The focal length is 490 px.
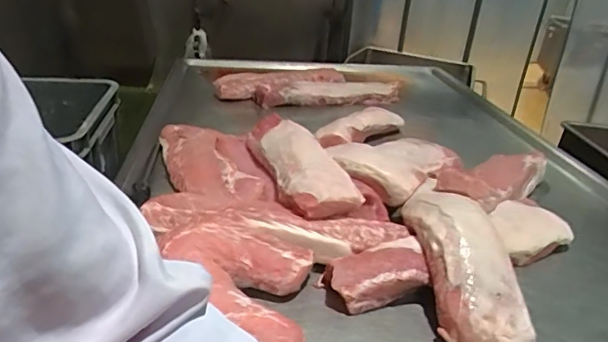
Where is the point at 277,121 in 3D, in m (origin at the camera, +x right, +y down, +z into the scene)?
(-0.063, -0.115, 1.128)

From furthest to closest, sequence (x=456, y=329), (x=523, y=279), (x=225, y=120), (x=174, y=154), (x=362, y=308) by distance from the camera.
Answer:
(x=225, y=120) > (x=174, y=154) > (x=523, y=279) > (x=362, y=308) > (x=456, y=329)

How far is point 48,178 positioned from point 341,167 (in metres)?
0.726

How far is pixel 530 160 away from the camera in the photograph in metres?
1.192

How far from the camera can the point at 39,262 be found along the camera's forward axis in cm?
25.3

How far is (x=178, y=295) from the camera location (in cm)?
29.4

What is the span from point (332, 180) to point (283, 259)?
18.5 centimetres

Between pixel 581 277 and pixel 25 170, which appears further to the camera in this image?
pixel 581 277

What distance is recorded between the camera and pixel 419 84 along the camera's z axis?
2.107m

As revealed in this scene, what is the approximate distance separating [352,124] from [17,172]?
1.115 metres

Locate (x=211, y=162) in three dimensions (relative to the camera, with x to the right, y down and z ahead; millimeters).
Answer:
(-200, -18, 1049)

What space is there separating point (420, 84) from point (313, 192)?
142.1cm

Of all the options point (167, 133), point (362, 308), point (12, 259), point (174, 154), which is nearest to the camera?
point (12, 259)

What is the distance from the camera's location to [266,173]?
101.5cm

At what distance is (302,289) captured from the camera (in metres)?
0.788

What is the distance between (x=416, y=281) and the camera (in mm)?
751

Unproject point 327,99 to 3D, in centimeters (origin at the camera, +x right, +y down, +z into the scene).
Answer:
(7.7, -23.3, 159.0)

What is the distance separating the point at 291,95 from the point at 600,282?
0.964 m

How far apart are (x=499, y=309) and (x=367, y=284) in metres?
0.189

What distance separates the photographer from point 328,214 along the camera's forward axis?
830 mm

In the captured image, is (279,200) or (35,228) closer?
(35,228)

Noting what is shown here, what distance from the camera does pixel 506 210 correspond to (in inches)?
38.25

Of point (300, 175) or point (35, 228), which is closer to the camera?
point (35, 228)
